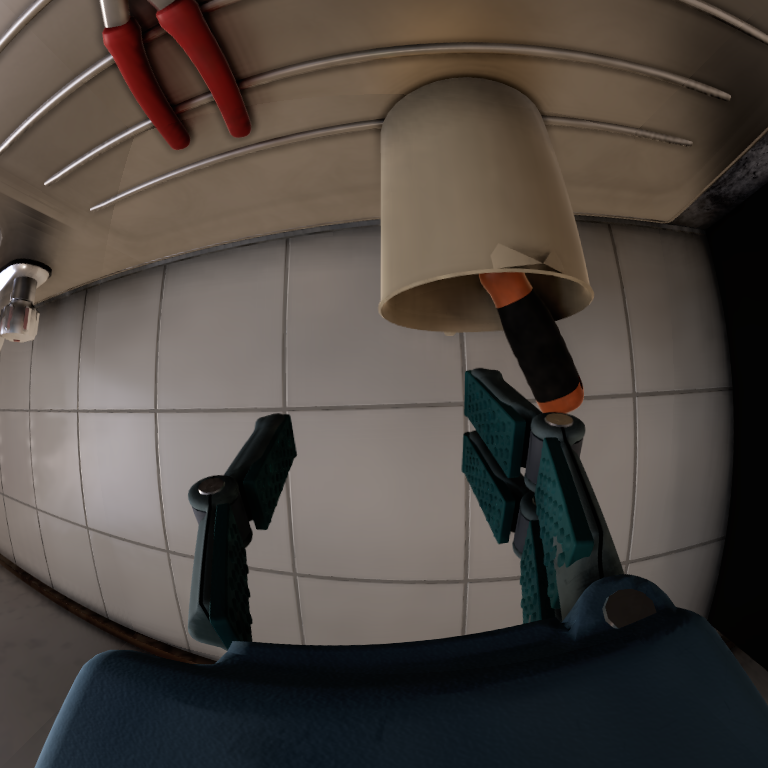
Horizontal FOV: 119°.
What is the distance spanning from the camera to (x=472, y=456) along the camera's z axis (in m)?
0.134

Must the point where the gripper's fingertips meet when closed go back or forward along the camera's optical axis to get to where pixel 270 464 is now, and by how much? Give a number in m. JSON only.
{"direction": "back", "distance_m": 0.018}

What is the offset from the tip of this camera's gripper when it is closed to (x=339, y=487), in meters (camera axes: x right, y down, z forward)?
(-0.037, 0.066, 0.177)

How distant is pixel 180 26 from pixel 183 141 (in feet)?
0.290

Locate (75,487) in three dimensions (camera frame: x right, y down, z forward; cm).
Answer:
(-41.0, 13.8, 35.6)

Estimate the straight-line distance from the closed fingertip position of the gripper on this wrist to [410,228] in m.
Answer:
0.094

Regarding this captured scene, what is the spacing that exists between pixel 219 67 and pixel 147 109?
49 mm

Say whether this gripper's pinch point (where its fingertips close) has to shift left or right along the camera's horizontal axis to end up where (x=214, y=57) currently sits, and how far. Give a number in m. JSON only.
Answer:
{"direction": "left", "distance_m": 0.076}

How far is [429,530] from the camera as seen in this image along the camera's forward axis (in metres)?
0.292

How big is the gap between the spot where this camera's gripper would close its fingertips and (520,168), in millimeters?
132

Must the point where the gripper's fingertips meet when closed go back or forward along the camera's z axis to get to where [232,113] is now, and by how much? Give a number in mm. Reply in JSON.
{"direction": "forward", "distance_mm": 20}

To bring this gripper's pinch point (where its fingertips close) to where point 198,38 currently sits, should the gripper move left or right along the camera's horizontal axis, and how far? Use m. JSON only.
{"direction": "left", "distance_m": 0.078}

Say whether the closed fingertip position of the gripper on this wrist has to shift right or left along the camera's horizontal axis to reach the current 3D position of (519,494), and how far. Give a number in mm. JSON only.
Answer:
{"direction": "right", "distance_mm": 43}

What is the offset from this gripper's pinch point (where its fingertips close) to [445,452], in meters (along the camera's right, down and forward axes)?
(0.052, 0.033, 0.166)

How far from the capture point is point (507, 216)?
132mm

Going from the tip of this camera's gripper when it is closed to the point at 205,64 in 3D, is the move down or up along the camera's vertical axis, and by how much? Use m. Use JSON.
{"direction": "up", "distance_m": 0.170}

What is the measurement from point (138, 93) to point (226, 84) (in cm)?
4.7

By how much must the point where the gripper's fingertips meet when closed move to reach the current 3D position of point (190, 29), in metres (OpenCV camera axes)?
(-0.080, -0.171, -0.041)

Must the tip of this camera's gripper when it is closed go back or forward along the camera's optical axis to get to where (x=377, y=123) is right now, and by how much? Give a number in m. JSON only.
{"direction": "forward", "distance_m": 0.055}

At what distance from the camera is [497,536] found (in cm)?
10.7
